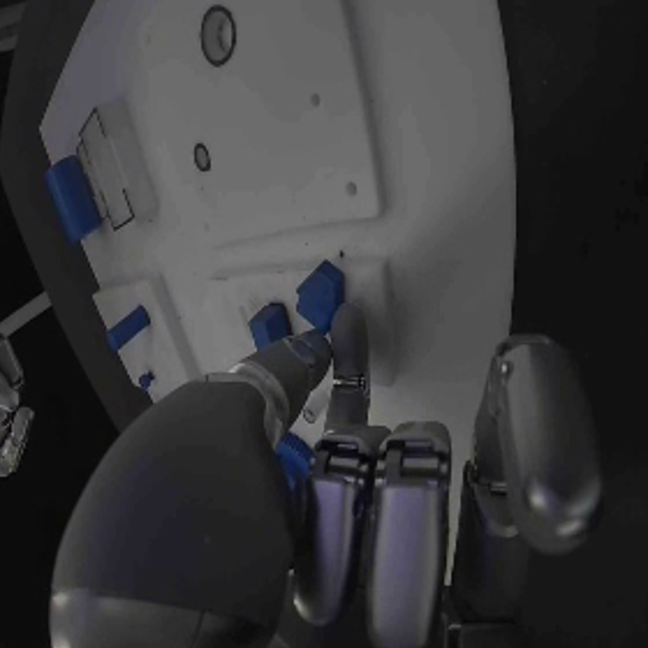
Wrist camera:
Q: Quick one: the spot at (461, 420) or the spot at (17, 308), which is farther out from the camera?
A: the spot at (17, 308)
Q: Would the spot at (61, 399) be more than 40 centimetres from the camera in this shot?
A: yep
Q: What distance separates the spot at (415, 177) from the camera?
A: 11.2 centimetres
Q: In this picture, how far from the camera is the spot at (140, 72)?
A: 14.7 centimetres
Q: For the spot at (507, 237) and the spot at (464, 399), whose distance to the camera is larger?
A: the spot at (464, 399)
